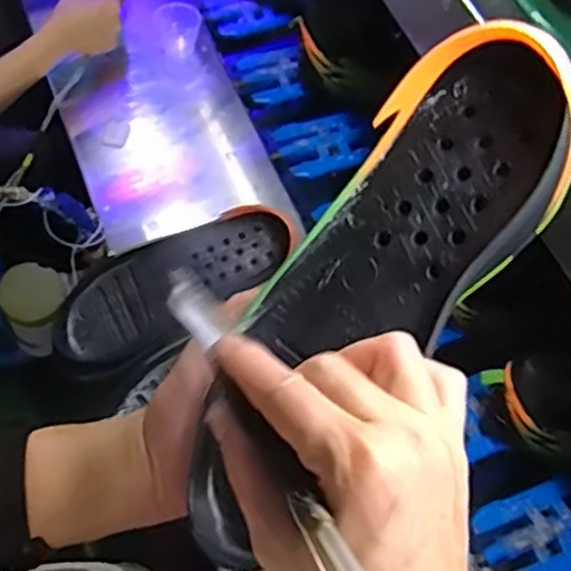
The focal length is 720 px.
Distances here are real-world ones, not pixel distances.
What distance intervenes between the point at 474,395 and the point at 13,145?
0.783 metres

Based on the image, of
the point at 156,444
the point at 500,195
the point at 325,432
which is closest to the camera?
the point at 325,432

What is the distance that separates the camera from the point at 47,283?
840mm

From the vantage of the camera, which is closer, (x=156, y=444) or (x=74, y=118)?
(x=156, y=444)

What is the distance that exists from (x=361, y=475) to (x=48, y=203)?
0.624 meters

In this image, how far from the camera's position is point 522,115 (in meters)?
0.356

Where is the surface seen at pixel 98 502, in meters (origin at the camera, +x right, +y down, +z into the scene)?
(-0.104, 0.120, 0.392)

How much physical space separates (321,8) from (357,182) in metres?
0.847

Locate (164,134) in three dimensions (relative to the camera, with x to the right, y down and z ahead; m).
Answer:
(-0.167, -0.205, 0.988)

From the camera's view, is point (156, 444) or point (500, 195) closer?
point (500, 195)

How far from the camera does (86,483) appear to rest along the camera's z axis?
0.391 meters

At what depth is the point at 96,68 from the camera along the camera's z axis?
1.016m

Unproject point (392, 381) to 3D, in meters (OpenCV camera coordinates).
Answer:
(0.042, 0.039, 0.290)

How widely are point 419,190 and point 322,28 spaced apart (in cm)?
85.4

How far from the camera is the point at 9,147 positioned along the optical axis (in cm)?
112.7

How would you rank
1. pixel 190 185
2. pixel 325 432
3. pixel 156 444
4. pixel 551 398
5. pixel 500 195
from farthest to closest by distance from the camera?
pixel 190 185, pixel 551 398, pixel 156 444, pixel 500 195, pixel 325 432

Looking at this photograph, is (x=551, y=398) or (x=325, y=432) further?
(x=551, y=398)

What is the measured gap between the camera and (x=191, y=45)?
105.3 centimetres

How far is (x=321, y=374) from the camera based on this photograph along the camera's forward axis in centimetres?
28.7

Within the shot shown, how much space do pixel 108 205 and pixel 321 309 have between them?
1.976 feet

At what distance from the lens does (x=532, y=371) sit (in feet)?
2.456

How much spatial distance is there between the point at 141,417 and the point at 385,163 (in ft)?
0.628

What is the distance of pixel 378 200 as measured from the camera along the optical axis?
369mm
